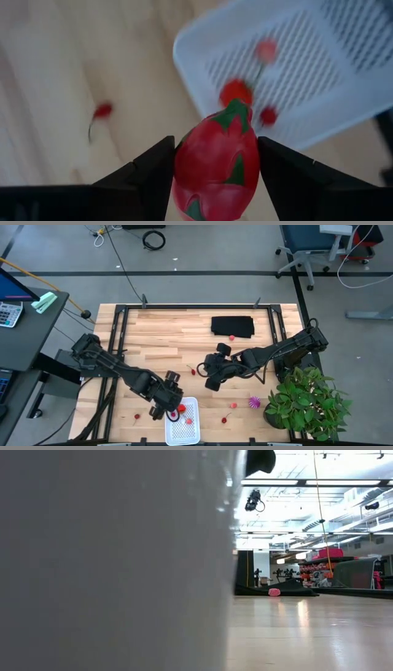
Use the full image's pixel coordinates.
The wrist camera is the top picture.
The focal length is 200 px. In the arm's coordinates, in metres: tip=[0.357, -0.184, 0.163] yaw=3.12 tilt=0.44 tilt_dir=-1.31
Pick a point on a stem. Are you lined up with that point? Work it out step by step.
Stem: at (89, 128)
Where the gripper would land: (216, 147)
Offset right in the image: about -0.198 m
Offset up in the image: about 0.011 m
Image right, in the arm's axes = (cos(yaw), sin(yaw)) = (cos(3.12), sin(3.12)) = (-1.000, 0.022)
Image up, in the arm's axes = (-sin(yaw), cos(yaw)) = (-0.022, -1.000)
Move = offset right * image right + offset up * image up = -0.198 * (-1.000, 0.022) + 0.011 * (-0.022, -1.000) = (0.198, -0.015) m
Target = tip + move = (0.357, -0.184) + (0.198, -0.015) = (0.555, -0.199) m
Length of the move = sqrt(0.198^2 + (-0.015)^2) = 0.199 m
Lined up (within 0.02 m)? 0.199 >= 0.02, so no
